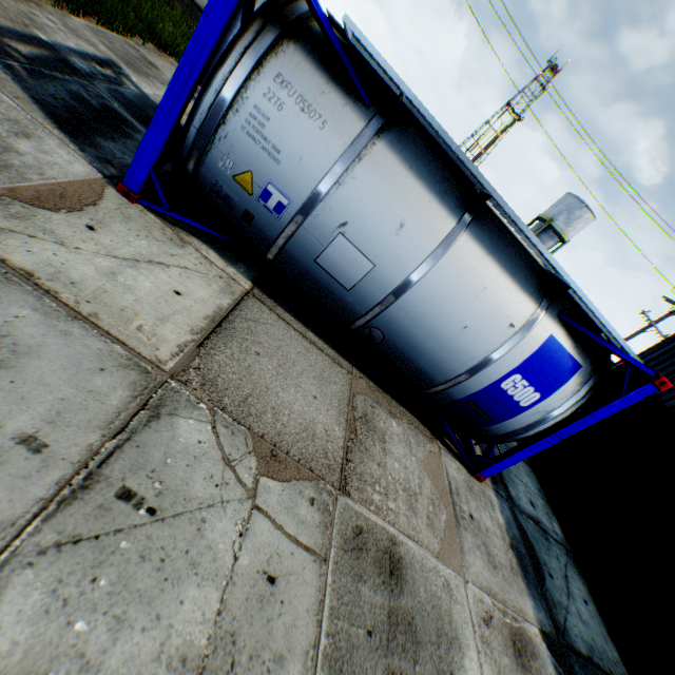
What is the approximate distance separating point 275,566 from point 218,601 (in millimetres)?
480

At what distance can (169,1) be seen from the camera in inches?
635

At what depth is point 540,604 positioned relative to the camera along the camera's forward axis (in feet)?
15.3

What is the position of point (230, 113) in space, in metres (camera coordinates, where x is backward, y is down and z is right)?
(-3.58, -2.38, -1.14)

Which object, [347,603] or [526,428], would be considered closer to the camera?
[347,603]

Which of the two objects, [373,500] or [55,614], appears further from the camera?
[373,500]

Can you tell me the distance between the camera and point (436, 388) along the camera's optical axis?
520 cm

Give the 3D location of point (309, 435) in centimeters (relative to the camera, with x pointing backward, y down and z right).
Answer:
(-366, 106, -30)

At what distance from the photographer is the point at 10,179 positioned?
309 centimetres

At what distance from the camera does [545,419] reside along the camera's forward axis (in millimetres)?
5059

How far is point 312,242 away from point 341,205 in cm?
56

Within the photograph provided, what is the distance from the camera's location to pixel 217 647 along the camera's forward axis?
1.97 metres

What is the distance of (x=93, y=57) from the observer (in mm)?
6090

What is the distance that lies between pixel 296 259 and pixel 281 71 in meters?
1.96

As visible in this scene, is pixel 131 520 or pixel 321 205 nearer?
pixel 131 520

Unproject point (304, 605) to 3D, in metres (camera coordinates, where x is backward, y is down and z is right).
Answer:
(-2.46, 1.96, -0.24)

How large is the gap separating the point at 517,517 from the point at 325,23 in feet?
24.7

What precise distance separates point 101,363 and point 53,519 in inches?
43.9

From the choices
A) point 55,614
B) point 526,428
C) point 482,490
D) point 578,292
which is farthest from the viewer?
point 482,490

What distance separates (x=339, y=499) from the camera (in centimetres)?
335

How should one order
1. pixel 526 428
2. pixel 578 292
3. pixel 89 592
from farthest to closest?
pixel 526 428
pixel 578 292
pixel 89 592

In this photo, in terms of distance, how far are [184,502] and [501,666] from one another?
12.0ft

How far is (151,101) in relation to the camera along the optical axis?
6.64 metres
